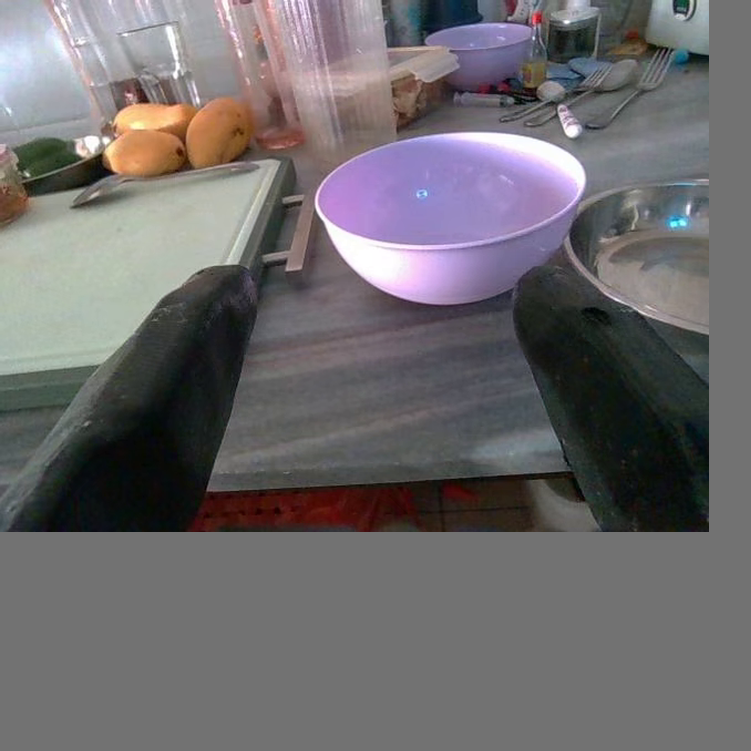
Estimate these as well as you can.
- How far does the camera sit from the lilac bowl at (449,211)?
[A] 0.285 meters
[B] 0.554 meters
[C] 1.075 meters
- [A] 0.285 meters
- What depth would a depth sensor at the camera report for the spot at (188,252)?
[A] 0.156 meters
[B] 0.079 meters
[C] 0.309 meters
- [C] 0.309 meters
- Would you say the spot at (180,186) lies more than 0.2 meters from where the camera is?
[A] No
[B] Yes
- [B] Yes
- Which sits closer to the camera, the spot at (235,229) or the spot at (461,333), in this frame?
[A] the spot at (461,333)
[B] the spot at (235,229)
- [A] the spot at (461,333)
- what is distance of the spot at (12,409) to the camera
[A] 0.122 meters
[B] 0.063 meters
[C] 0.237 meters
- [C] 0.237 meters
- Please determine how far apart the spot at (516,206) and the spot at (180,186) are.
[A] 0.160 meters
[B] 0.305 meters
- [B] 0.305 meters
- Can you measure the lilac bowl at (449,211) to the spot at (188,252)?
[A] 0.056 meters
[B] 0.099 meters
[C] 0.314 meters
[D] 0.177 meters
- [D] 0.177 meters
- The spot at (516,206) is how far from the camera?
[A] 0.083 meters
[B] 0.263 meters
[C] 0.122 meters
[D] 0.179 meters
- [B] 0.263 meters
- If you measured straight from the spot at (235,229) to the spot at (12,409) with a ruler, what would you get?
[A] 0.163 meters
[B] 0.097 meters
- [A] 0.163 meters
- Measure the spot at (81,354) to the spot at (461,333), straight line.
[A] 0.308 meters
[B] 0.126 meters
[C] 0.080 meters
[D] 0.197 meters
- [D] 0.197 meters
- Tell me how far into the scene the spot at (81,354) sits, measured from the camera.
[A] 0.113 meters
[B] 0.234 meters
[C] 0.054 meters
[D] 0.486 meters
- [B] 0.234 meters
